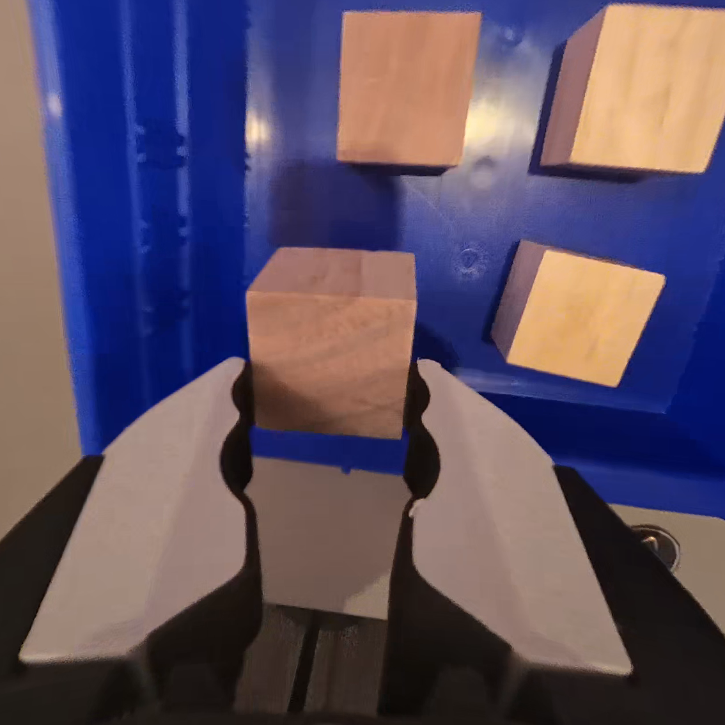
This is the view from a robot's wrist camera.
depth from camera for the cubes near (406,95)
I'd estimate 16.1 centimeters.
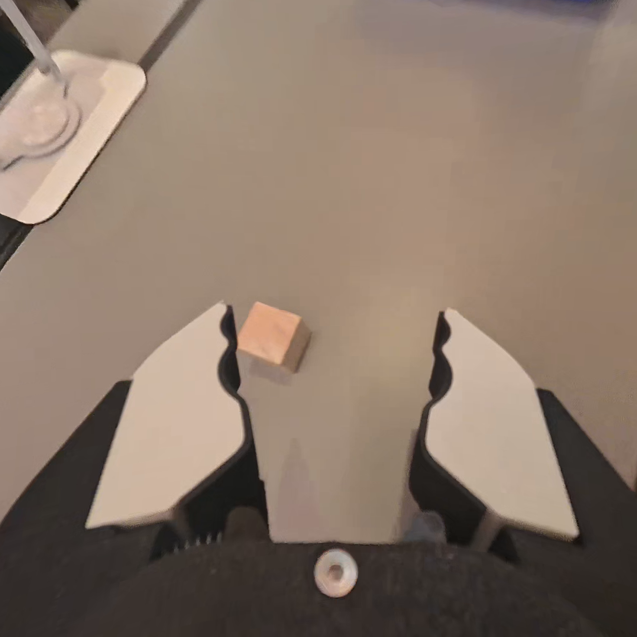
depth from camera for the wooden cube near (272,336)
I'd estimate 25.7 centimeters.
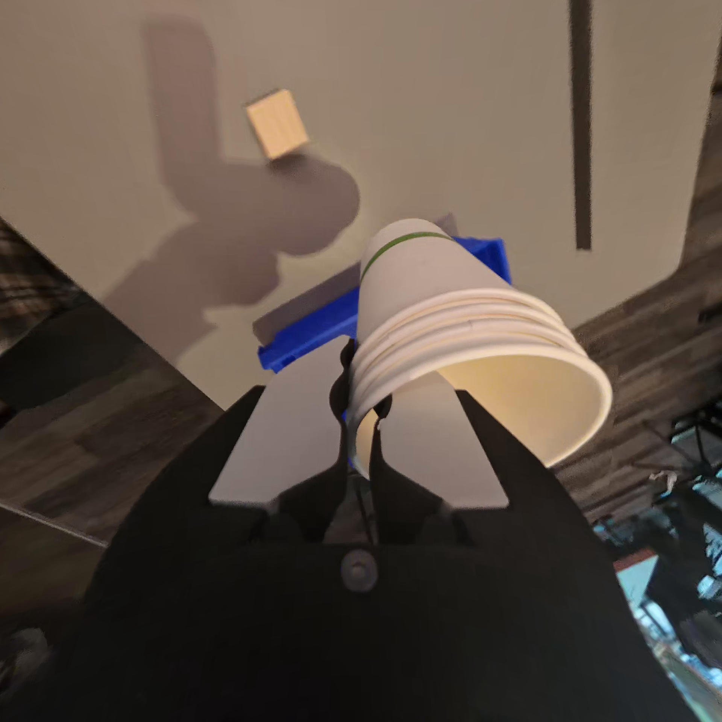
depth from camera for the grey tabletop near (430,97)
I'd estimate 31.2 centimeters.
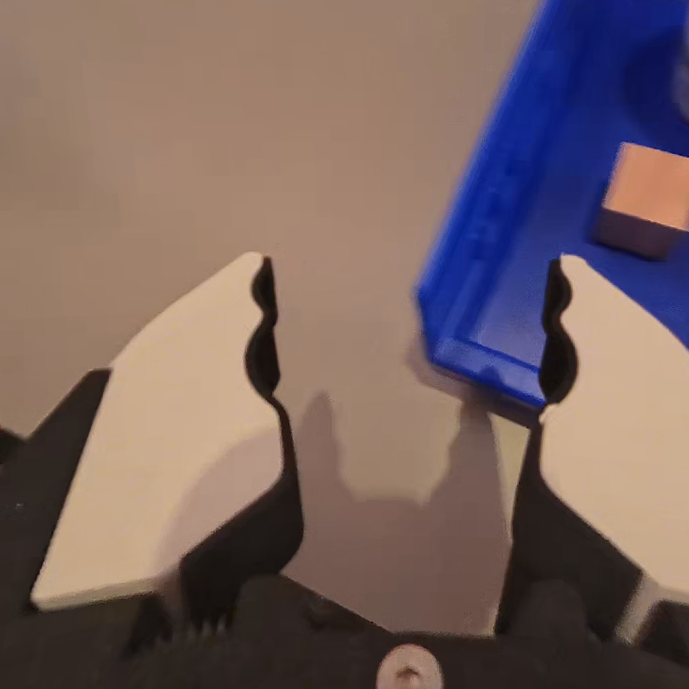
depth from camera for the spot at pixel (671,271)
I'd estimate 27.5 centimeters.
